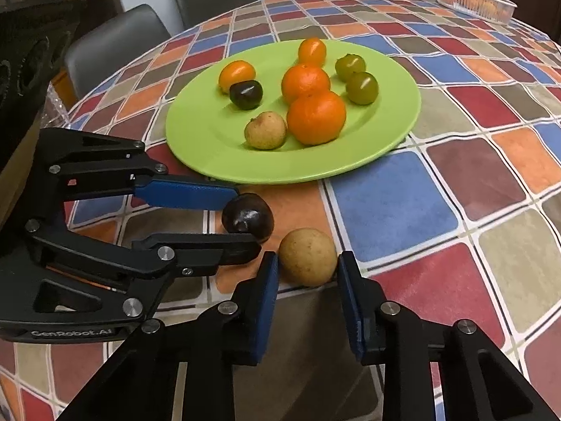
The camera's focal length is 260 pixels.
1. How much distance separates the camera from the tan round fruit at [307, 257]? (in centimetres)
About 11.1 centimetres from the camera.
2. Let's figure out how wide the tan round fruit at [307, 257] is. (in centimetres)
About 2.6 centimetres across.
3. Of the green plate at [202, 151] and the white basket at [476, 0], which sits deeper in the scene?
Probably the white basket.
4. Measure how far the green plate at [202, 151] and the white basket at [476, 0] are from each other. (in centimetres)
Approximately 76.9 centimetres.
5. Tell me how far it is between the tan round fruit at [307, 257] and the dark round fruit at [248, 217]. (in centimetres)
They're about 3.9 centimetres apart.
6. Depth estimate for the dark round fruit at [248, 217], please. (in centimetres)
Estimated at 13.1 centimetres.
